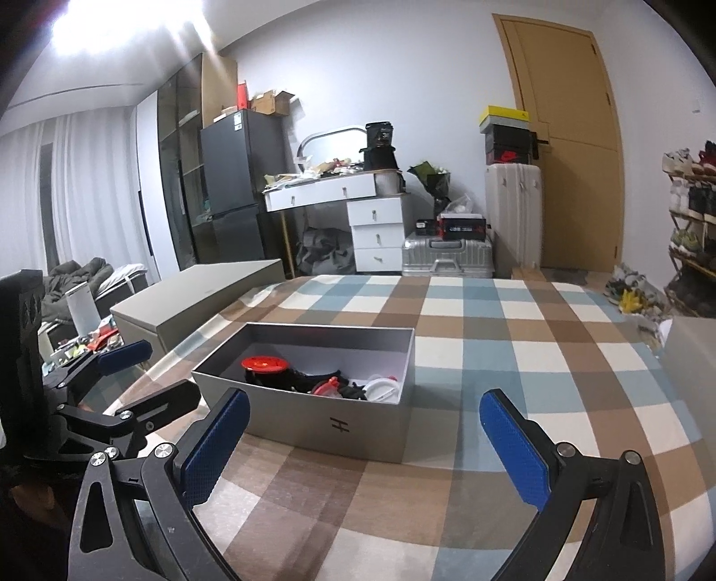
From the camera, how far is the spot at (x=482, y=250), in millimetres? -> Roughly 1247 millimetres
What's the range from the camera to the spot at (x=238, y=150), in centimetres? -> Roughly 159.1 centimetres
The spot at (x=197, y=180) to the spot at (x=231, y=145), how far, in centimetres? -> Roughly 62.0 centimetres
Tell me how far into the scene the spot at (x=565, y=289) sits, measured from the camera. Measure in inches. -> Roughly 16.9 inches
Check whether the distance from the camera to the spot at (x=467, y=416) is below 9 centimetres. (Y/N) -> N
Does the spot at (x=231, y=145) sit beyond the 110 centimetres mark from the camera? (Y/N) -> Y
